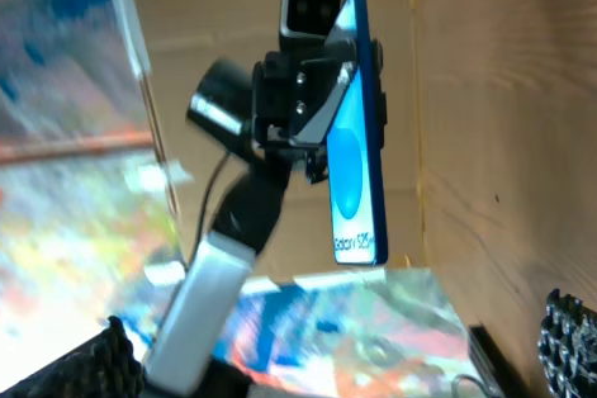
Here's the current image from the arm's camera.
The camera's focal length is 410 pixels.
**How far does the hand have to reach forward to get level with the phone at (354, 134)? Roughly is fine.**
About 15 cm

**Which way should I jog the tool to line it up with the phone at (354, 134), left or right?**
Right

